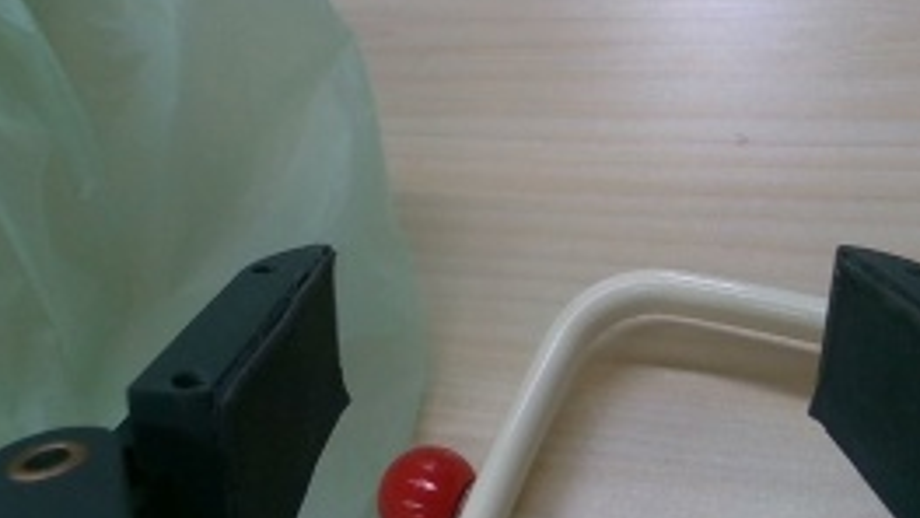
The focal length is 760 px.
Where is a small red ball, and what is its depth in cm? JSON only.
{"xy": [425, 495], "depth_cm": 17.7}
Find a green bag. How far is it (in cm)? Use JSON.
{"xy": [33, 173], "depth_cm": 13.8}
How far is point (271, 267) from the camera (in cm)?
9.4
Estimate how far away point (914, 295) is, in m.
0.084
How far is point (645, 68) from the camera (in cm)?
27.0
